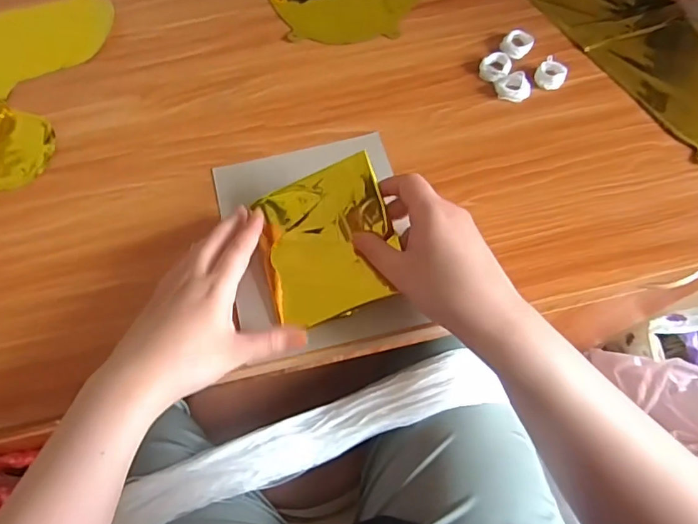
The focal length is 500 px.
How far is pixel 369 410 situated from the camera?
599mm

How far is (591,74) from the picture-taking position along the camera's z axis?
517 mm

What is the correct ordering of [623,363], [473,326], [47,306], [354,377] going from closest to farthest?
[473,326]
[47,306]
[354,377]
[623,363]

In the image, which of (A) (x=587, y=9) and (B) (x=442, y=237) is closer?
(B) (x=442, y=237)

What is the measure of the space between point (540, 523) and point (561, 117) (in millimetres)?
406

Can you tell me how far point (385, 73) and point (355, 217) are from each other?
0.184 m

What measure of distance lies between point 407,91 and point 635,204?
8.90 inches

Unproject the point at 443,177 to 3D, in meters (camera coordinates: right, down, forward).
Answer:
(0.085, -0.080, 0.471)

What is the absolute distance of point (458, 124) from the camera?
49.0 cm

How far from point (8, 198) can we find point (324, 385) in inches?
18.62

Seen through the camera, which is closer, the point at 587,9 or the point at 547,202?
the point at 547,202

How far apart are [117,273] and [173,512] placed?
26.8 cm

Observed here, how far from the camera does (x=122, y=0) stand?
552 mm

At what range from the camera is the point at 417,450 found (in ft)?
1.892

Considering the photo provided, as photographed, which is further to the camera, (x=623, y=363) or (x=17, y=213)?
(x=623, y=363)

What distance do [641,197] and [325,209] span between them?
0.272 metres

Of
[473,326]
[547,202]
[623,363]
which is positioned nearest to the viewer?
[473,326]

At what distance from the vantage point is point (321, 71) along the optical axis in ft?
1.662

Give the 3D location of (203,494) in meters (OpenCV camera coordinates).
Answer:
(-0.158, 0.248, 0.536)

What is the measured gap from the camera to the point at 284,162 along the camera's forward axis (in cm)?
45.9

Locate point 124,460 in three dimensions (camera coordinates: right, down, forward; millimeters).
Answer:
(-155, 135, 335)

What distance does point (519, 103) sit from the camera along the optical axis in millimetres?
498

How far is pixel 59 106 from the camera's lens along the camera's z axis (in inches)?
18.78
